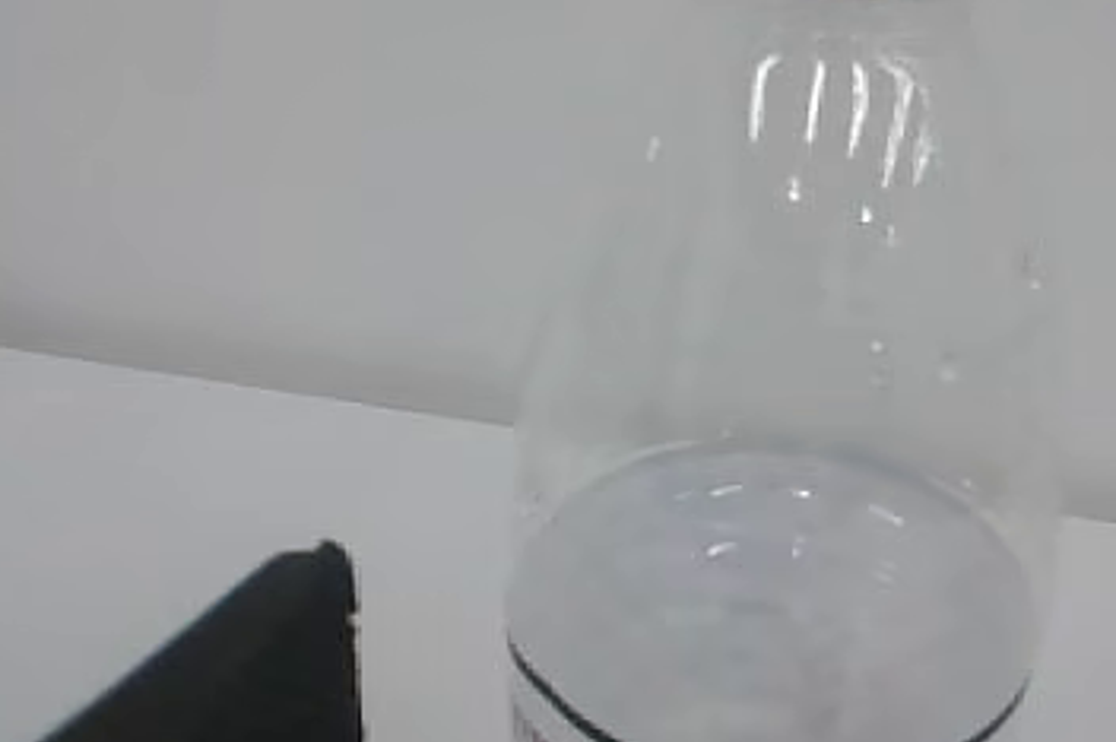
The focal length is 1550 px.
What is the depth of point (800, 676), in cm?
16.1
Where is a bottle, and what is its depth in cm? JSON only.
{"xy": [784, 629], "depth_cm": 16.0}
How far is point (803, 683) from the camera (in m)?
0.16
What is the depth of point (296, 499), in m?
0.42
